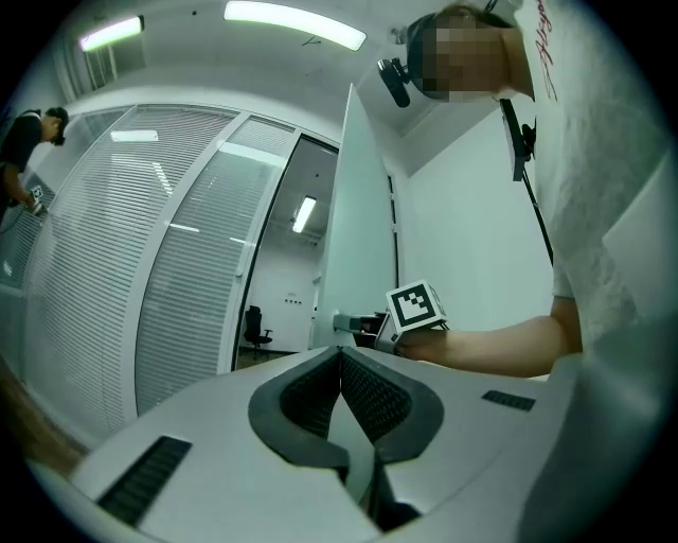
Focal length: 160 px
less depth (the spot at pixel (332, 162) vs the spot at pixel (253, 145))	The spot at pixel (253, 145)
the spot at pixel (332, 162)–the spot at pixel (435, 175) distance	2.054 m
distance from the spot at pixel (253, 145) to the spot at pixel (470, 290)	1.552 m
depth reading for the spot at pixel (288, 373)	0.069 m
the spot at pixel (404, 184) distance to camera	1.345 m
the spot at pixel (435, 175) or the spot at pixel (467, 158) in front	The spot at pixel (467, 158)
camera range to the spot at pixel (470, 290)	0.757 m
